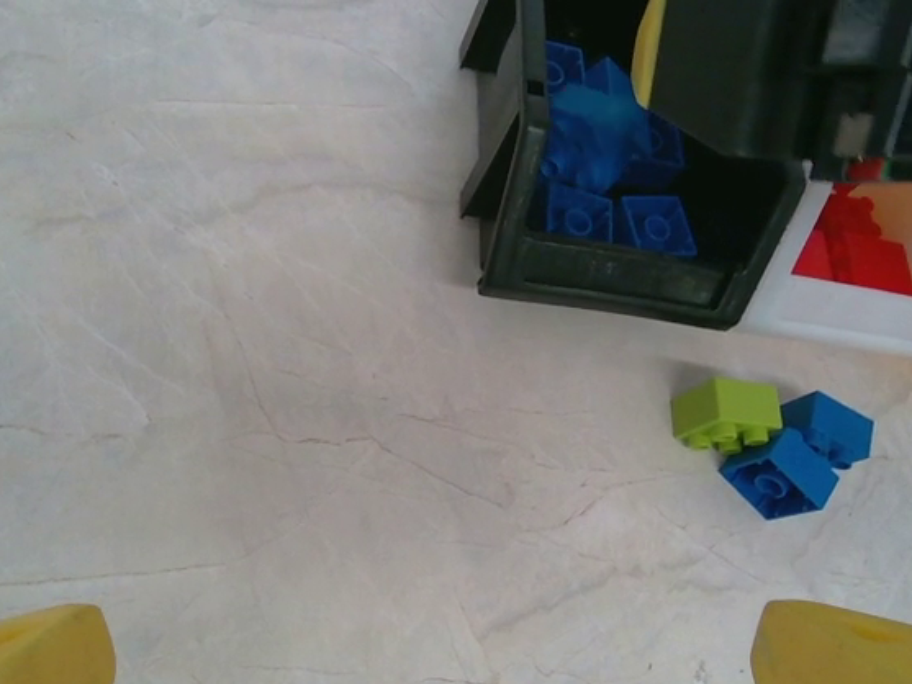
Q1. The black bin near x=739, y=200: move left or right to align with the gripper?
A1. left

Q2. which way vertically in the image should the gripper go to back away from the black bin near x=739, y=200, down or up?
A2. down

Q3. right or left: gripper position relative to the lime green lego near x=732, y=416 in the photo?
A3. left

Q4. To bring the black bin near x=739, y=200 over to the lime green lego near x=732, y=416, does the robot need to move it down or up in the image?
A4. down

Q5. Does the gripper undershoot the black bin near x=739, y=200 with its fingertips when it advances 50 cm in its pointing direction? Yes or no?
A5. no

